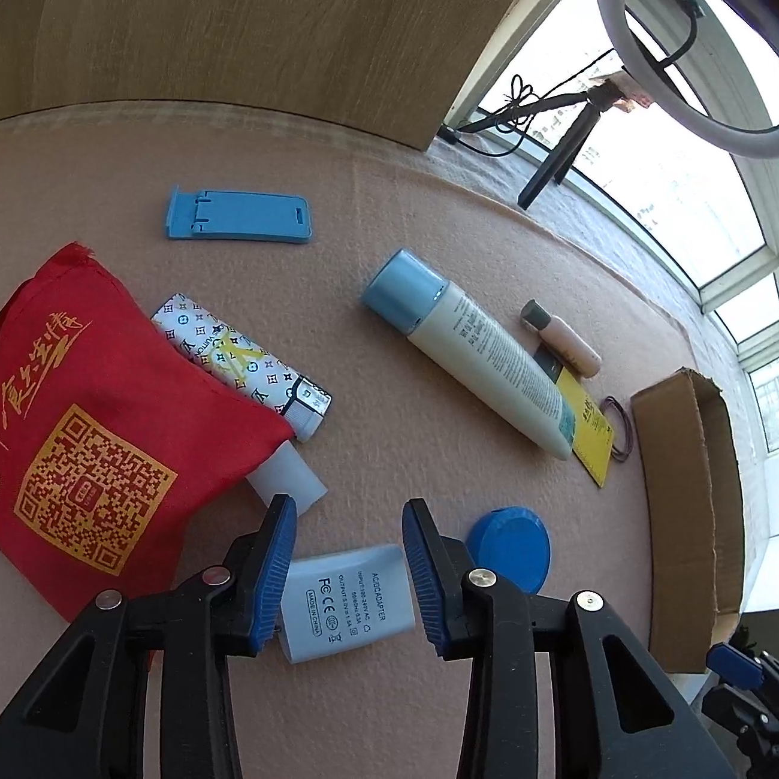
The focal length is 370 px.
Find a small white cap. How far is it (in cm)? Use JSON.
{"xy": [286, 476], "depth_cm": 12.9}
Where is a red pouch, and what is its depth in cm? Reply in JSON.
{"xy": [88, 432], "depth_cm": 7.9}
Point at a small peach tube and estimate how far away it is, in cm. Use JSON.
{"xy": [562, 338], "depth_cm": 21.6}
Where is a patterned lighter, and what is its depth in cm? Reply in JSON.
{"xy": [239, 365], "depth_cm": 13.7}
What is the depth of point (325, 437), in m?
0.151
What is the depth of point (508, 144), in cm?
36.2
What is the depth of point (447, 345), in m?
0.162
